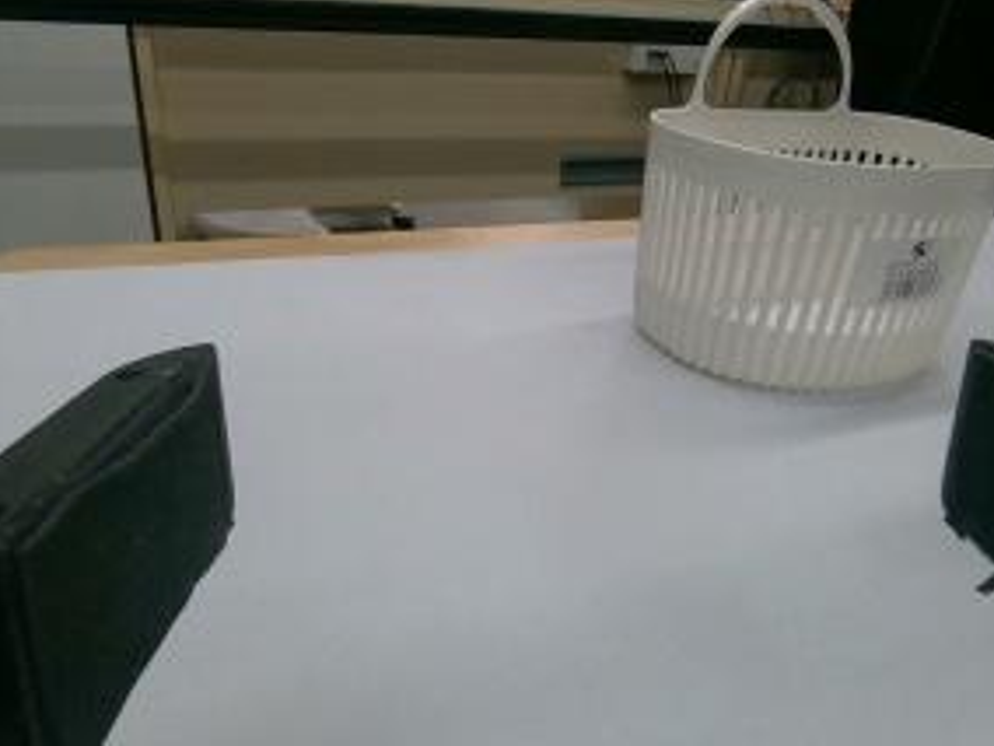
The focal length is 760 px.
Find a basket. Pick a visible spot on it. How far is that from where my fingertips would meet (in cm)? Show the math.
Where the fingertips would meet: pixel (569, 376), depth ≈ 11.4 cm
Basket: pixel (817, 208), depth ≈ 28.8 cm
Ahead = object depth - fingertip depth = 28.8 - 11.4 = 17.4 cm
Right of the fingertips ≈ 10.9 cm
Down from the fingertips ≈ -5.2 cm
Total distance = √(ahead² + right² + down²) = √(17.4² + 10.9² + (-5.2)²) = 21.2 cm
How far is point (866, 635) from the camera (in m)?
0.208
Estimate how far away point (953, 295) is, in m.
0.330
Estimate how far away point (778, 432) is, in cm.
30.1
